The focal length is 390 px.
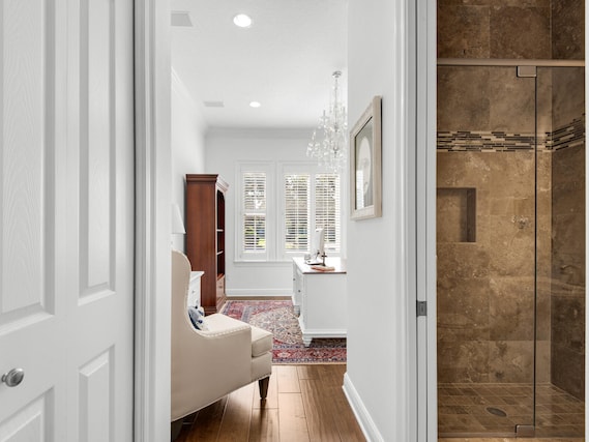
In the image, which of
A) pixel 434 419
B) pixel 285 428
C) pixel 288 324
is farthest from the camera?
pixel 288 324

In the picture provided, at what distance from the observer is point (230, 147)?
663 cm

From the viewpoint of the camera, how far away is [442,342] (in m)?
2.67

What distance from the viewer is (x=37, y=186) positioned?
0.90 m

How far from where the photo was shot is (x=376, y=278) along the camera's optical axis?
1981 mm

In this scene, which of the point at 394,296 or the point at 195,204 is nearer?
the point at 394,296

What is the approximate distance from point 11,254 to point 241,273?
5.92m

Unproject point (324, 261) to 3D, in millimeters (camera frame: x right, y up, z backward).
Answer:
(328, -443, -4266)

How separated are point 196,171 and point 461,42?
409 cm

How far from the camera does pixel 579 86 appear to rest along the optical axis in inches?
97.1

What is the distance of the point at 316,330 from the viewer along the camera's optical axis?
12.1 ft

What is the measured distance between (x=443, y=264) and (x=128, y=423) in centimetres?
214

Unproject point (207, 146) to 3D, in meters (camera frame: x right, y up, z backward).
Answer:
(-1.49, 1.27, -6.58)

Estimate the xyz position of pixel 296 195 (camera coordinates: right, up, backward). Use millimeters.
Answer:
(33, 452, -6774)

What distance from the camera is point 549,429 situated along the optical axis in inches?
90.6

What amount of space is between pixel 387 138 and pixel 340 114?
2.98 meters

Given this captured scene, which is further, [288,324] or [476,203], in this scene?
[288,324]

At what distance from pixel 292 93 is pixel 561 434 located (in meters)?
4.19

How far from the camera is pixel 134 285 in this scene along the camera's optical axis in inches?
57.7

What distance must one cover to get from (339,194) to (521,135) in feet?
14.0

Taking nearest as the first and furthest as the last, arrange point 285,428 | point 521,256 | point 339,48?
point 285,428 < point 521,256 < point 339,48

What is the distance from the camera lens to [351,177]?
8.37 feet

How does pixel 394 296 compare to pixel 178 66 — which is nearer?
pixel 394 296
